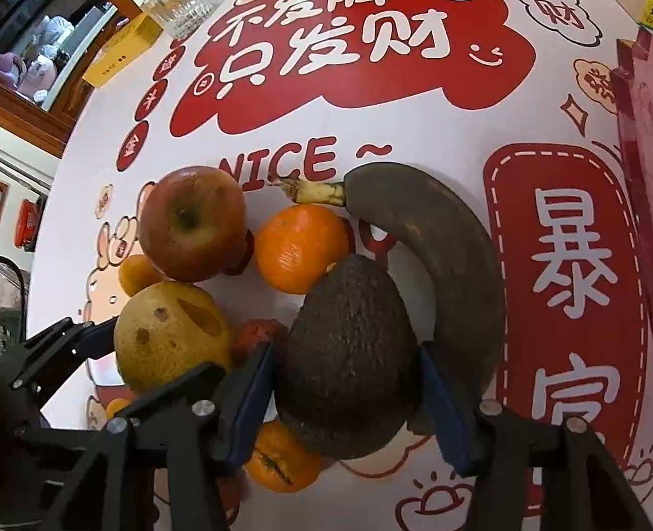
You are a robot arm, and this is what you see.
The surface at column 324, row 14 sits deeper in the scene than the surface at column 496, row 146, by 74 mm.
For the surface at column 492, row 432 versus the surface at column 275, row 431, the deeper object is the surface at column 275, row 431.
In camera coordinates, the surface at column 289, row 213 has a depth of 142 mm.
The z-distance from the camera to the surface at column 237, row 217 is 150 mm.
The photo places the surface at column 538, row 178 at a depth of 133 mm.
